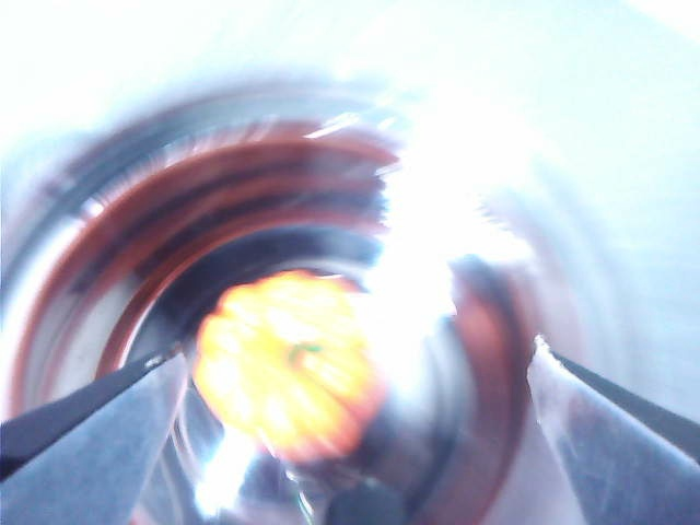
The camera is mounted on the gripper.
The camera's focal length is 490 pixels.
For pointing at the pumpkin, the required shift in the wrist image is down.
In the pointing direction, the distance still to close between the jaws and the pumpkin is 6.3 centimetres.
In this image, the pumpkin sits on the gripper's left.
